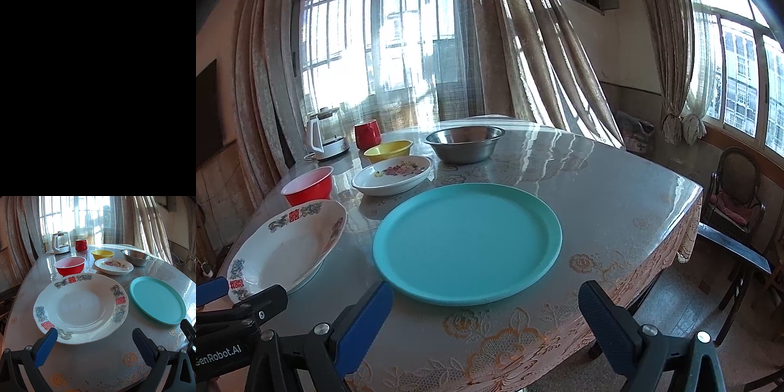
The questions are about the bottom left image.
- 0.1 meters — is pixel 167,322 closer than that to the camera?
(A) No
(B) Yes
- (A) No
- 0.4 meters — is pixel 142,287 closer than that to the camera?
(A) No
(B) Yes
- (B) Yes
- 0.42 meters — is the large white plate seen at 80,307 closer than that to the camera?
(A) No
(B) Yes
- (B) Yes
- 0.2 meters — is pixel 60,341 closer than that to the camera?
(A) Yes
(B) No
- (A) Yes
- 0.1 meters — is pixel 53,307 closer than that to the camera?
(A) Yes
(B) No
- (B) No
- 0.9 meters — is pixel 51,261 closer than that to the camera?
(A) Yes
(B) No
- (A) Yes
